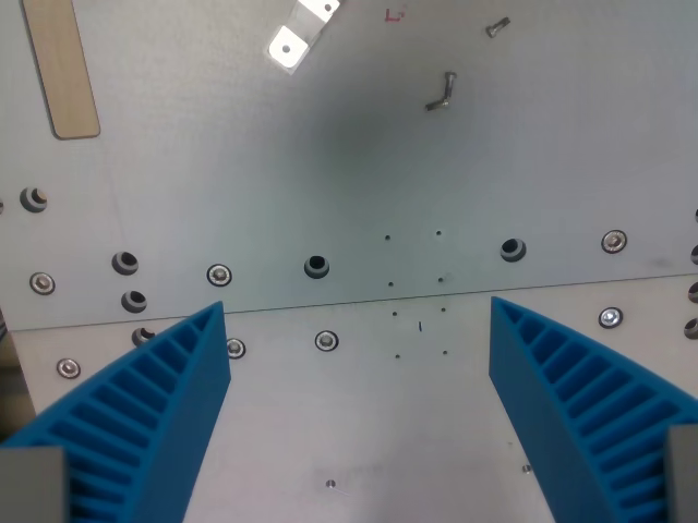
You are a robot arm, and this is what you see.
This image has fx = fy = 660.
Find the depth of point (146, 25). (Unit: centimetres) Number only.
Answer:
32.3
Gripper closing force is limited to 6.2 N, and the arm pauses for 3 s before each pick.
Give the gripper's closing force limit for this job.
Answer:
The gripper's closing force is limited to 6.2 N.
How far is the grey metal bench at (360, 165) from where the picture was taken (centimetres)? Number only.
Answer:
35.4
Which object, point (332, 363) or the flat wooden stick at (61, 65), has more distance to the camera?
Answer:
point (332, 363)
What's the z-distance of point (56, 320) from the camera (centimetres)? Number only.
Answer:
38.7
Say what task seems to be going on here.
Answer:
A gripper seems to be positioned over a metal work surface with a few loose small parts, perhaps to pick them up, though it isn't holding anything yet.
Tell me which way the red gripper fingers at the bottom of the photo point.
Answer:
The gripper fingers are blue, not red, and they point up and inward from the bottom corners.
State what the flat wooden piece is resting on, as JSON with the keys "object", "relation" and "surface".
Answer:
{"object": "flat wooden piece", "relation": "on", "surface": "grey metal surface"}
